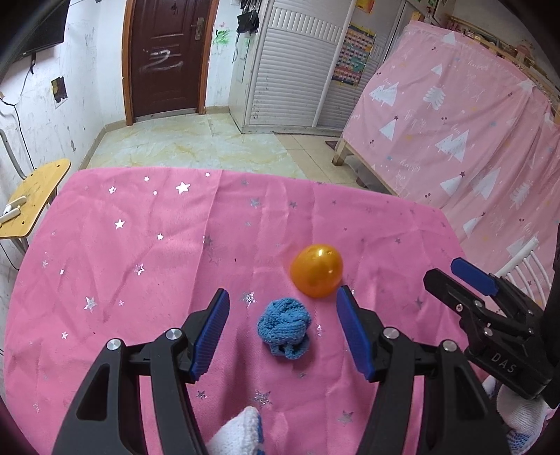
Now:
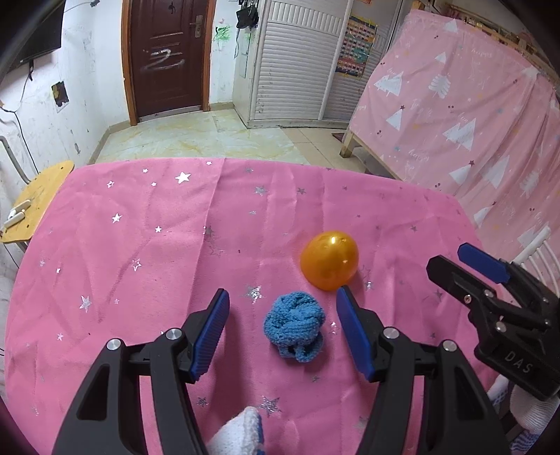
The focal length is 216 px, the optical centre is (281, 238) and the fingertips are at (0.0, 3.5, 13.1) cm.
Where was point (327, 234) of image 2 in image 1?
[315, 247]
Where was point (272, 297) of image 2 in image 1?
[264, 302]
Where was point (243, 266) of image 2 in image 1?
[239, 273]
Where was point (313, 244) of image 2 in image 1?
[302, 255]
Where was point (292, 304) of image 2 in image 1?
[283, 308]
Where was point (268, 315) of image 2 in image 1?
[261, 318]
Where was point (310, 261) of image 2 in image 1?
[299, 271]
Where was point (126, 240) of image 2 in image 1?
[129, 246]
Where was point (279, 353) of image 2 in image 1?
[271, 351]
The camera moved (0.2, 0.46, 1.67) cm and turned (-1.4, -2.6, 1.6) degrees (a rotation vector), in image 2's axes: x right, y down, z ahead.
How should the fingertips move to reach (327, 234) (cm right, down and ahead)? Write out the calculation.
Same point in image 1: (315, 247)
Lens distortion: small
With the camera's turn undone = (315, 247) rotated by (1.4, 2.6, -1.6) degrees = (325, 241)
Shift in y = 241 - 234 = 7 px, too small to triangulate
Depth by eye: about 14.2 cm
Right of the camera = (x - centre x) * depth / focal length = (327 - 281) * 14.2 / 216 = 3.0 cm
Down from the camera = (y - centre y) * depth / focal length = (234 - 238) * 14.2 / 216 = -0.3 cm
From the fingertips = (right, down, depth) - fingertips = (3.0, -0.3, 14.2) - (0.0, 3.5, 13.1) = (3.0, -3.8, 1.1) cm
If I closed now, would that point be between the fingertips? no
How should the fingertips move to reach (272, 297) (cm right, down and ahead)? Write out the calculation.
Same point in image 1: (264, 302)
Lens distortion: small
With the camera's turn undone = (264, 302) rotated by (1.4, 2.6, -1.6) degrees = (276, 296)
Shift in x = 276 - 272 = 4 px, too small to triangulate
Depth by eye: about 13.5 cm
Right of the camera = (x - centre x) * depth / focal length = (272 - 281) * 13.5 / 216 = -0.6 cm
Down from the camera = (y - centre y) * depth / focal length = (297 - 238) * 13.5 / 216 = 3.7 cm
From the fingertips = (right, down, depth) - fingertips = (-0.6, 3.7, 13.5) - (0.0, 3.5, 13.1) = (-0.6, 0.2, 0.4) cm
If I closed now, would that point be between the fingertips? yes
